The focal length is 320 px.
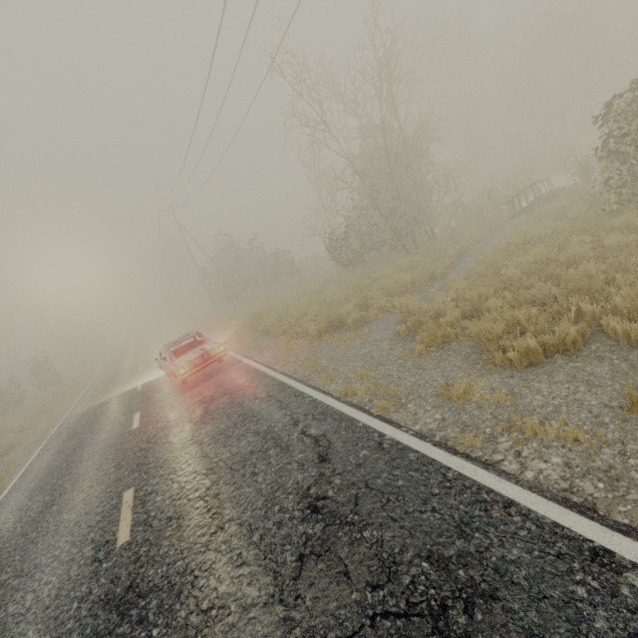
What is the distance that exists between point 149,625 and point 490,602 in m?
3.13

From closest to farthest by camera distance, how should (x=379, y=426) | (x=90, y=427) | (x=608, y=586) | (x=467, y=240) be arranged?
(x=608, y=586) < (x=379, y=426) < (x=90, y=427) < (x=467, y=240)

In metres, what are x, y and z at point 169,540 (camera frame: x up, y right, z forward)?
(-2.82, -1.90, 4.06)

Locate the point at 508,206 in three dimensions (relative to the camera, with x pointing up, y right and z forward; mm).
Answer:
(5927, 10037, 16859)

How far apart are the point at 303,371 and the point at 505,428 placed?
5.15m

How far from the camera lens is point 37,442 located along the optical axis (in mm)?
13422

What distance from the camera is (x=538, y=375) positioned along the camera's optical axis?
14.7ft

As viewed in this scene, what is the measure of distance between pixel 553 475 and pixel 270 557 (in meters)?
2.91

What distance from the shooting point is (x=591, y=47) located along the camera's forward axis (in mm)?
22641

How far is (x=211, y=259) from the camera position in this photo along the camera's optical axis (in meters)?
33.9

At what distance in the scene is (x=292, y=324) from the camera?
496 inches

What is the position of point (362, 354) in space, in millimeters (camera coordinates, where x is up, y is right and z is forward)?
(-858, 1052, 7738)

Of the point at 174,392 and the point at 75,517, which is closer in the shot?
the point at 75,517

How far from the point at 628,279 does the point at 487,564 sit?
5.76m

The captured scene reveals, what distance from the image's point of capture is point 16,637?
365 cm

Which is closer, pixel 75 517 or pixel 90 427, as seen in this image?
pixel 75 517

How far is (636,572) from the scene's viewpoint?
210 centimetres

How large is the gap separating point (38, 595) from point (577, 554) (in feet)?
20.1

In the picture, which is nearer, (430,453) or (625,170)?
(430,453)

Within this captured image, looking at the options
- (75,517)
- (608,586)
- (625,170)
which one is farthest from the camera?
(625,170)

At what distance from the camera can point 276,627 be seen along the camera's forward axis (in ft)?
8.54

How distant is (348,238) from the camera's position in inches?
787
